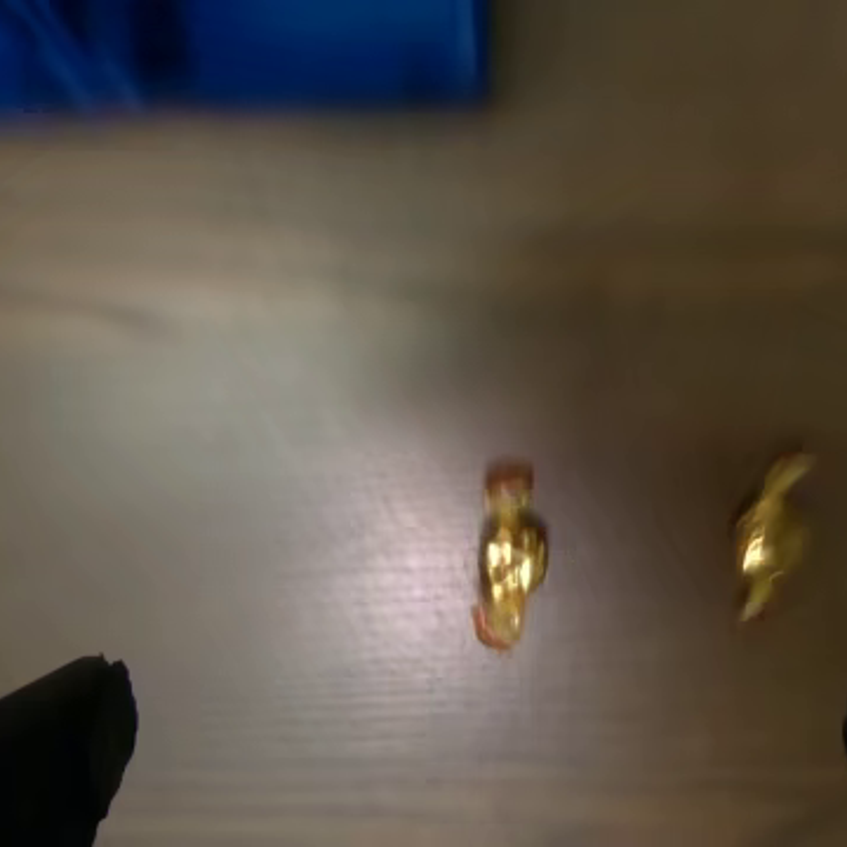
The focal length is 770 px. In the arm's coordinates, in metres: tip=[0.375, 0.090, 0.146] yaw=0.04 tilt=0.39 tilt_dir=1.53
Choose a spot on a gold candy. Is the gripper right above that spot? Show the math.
Gold candy: at (514, 537)
Spot straight below the gripper: (487, 469)
Error right in the picture ≈ 0.010 m
Error up in the picture ≈ -0.021 m
Picture right, in the arm's axes = (cos(yaw), sin(yaw)) = (cos(0.04), sin(0.04)) = (0.999, 0.040)
Picture up, in the arm's axes = (-sin(yaw), cos(yaw)) = (-0.040, 0.999)
Move = error right · picture right + error up · picture up = 0.010 · (0.999, 0.040) + (-0.021) · (-0.040, 0.999) = (0.011, -0.021) m
Goal = tip + move = (0.375, 0.090) + (0.011, -0.021) = (0.386, 0.069) m
Length of the move = √(0.011² + (-0.021)²) = 0.024 m
Lined up (within 0.02 m)? 0.024 ≥ 0.02, so no
